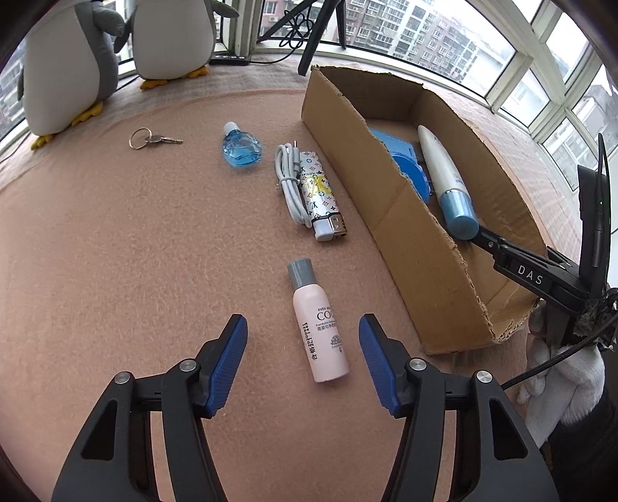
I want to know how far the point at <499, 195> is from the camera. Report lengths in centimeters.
18 cm
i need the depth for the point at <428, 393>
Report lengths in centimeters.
6 cm
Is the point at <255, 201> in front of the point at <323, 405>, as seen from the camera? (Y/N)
N
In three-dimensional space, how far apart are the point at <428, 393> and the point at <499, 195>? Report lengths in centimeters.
24 cm
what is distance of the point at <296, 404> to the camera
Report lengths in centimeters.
12 cm
